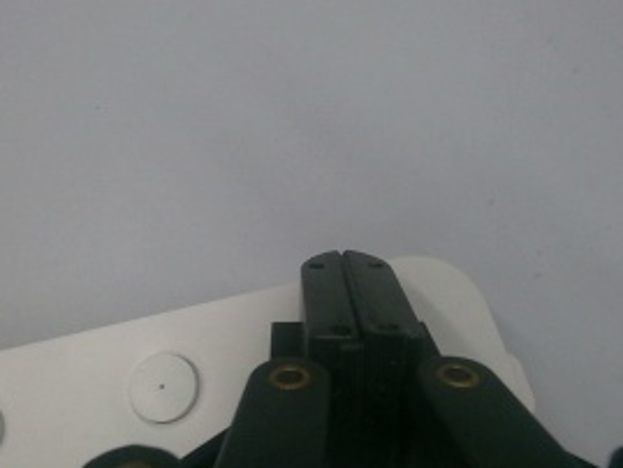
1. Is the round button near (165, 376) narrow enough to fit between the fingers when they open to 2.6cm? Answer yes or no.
yes
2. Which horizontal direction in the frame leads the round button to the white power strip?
left
